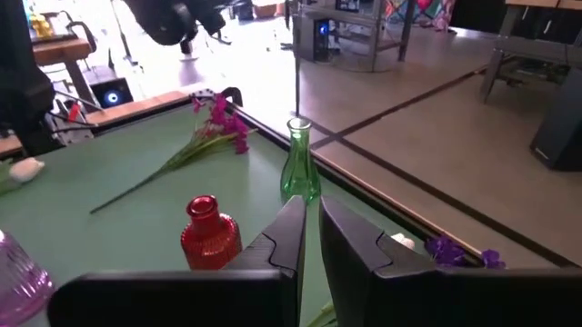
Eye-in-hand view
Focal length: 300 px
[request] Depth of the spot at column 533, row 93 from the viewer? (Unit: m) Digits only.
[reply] 2.817
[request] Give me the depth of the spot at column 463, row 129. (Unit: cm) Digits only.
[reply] 232.9
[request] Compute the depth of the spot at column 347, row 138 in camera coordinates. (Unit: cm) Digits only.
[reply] 228.1
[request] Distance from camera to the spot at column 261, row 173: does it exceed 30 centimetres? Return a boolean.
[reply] True
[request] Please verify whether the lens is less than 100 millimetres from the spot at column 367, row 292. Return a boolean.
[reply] True
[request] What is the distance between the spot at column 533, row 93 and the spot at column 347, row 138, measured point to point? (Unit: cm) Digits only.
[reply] 204.4
